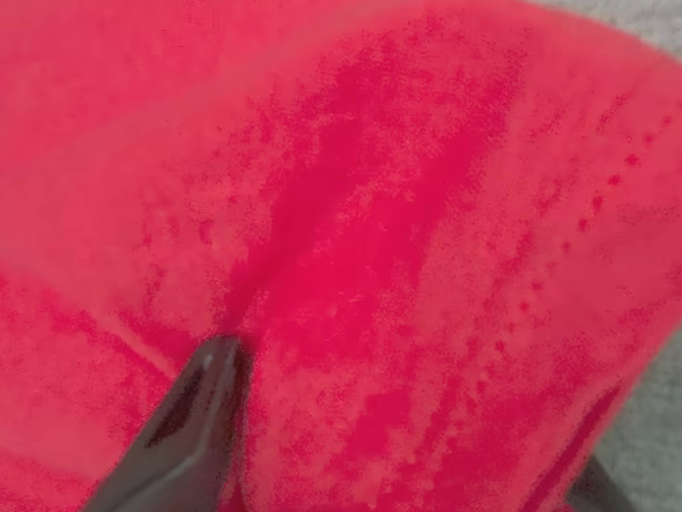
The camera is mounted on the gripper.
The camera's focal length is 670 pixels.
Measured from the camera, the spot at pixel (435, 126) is 0.09 m away.
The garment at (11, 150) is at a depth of 0.13 m.
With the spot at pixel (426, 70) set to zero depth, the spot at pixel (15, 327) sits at 0.04 m.
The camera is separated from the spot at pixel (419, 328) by 0.09 m.
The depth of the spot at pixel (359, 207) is 0.09 m.
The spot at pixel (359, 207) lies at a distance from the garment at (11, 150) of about 0.07 m.
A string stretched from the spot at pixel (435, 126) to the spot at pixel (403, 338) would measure 0.03 m.
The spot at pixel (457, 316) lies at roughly 0.09 m from the camera.
